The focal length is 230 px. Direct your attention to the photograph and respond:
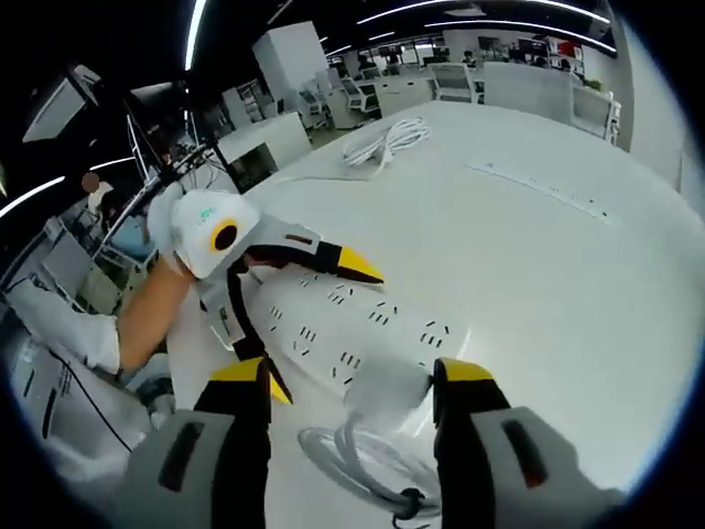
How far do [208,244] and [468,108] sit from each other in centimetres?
87.5

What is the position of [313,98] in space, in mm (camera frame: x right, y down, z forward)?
(-689, -2958, 3393)

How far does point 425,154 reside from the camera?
40.6cm

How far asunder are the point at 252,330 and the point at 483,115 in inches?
31.45

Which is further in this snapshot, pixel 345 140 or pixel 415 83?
pixel 415 83

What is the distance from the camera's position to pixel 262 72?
11.561 feet

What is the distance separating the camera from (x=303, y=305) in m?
0.205

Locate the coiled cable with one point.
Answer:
(369, 463)

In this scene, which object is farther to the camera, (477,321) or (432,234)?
(432,234)

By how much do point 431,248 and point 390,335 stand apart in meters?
0.123

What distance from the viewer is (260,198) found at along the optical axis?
0.487 metres

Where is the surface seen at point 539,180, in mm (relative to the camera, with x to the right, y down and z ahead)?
(305, -135, 269)

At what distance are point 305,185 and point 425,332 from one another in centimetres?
39.2

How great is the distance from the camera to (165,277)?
0.230 metres

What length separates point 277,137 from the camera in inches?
68.72

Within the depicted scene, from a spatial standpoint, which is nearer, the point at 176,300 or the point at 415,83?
the point at 176,300

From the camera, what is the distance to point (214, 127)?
13.196 feet

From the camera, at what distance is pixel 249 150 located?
5.477 feet
